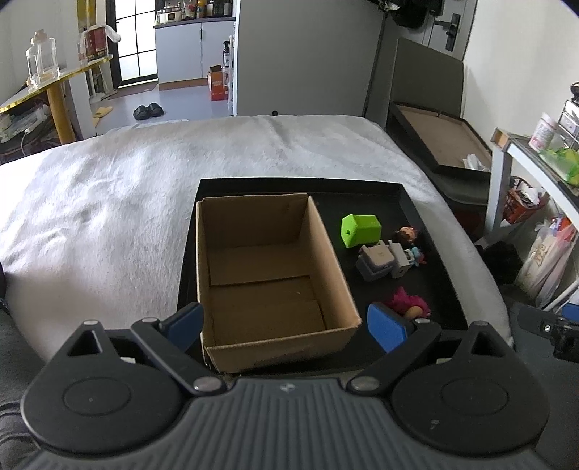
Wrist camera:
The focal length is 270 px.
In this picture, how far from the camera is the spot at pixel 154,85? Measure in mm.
The depth is 2223 mm.

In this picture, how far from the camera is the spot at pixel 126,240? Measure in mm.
The depth is 365 mm.

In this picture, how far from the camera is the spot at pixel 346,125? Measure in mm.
The depth is 702 mm.

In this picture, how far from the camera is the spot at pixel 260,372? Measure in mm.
The depth is 247 mm.

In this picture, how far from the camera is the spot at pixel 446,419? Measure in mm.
The depth is 40 mm.

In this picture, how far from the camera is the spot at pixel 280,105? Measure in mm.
The depth is 1509 mm.

